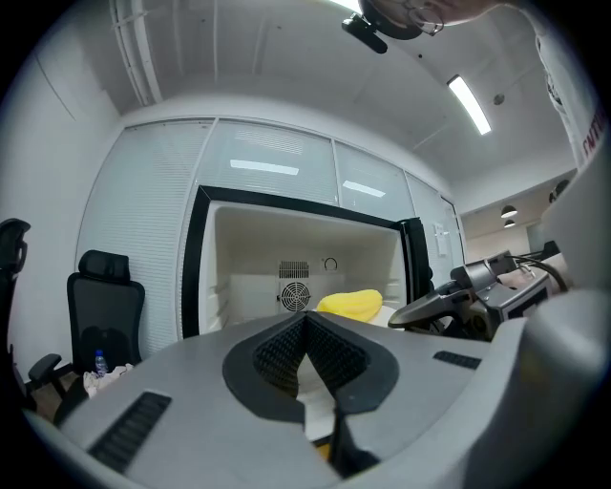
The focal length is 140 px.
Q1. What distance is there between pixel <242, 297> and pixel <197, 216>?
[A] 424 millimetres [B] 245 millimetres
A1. [B]

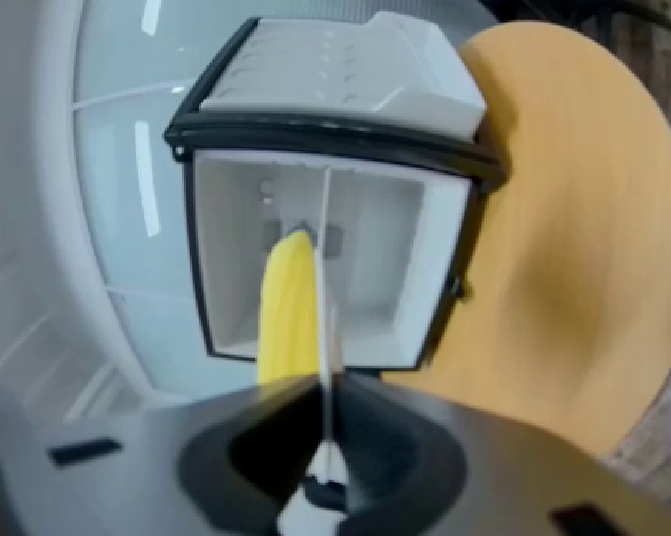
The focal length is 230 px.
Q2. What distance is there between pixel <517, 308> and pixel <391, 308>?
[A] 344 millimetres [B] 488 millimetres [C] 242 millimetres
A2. [A]

